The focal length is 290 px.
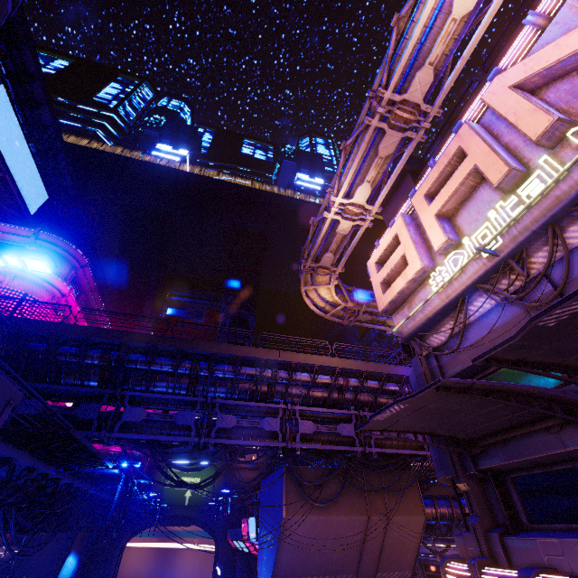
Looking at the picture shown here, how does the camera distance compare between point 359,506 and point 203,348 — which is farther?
point 359,506

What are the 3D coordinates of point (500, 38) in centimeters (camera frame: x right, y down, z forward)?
(1060, -1254, 1446)

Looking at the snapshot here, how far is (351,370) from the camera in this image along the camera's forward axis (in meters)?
19.5

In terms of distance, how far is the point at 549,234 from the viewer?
309 inches

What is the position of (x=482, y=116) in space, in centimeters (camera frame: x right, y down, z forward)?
(693, -615, 1034)

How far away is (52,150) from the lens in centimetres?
3578

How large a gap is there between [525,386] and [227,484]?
49.2 m

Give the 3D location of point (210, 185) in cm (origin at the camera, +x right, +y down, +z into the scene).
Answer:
(-1933, -2558, 7150)

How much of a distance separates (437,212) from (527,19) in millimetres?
6496

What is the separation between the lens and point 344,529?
18578 millimetres

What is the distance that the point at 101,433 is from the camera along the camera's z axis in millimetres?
14883

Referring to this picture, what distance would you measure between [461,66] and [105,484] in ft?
90.6

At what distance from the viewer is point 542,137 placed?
24.6 ft

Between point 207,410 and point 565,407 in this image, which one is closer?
point 565,407

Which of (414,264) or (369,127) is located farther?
(369,127)

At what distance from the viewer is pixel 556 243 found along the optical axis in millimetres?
8008

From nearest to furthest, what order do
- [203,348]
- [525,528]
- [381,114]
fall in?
[525,528], [381,114], [203,348]

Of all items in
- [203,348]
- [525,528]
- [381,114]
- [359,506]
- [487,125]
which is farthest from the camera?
[359,506]

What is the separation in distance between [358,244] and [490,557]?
7258 cm

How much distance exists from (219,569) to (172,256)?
66290 mm

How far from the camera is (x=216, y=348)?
17.5 metres

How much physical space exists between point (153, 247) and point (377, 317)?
59.9m

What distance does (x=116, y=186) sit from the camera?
211 ft
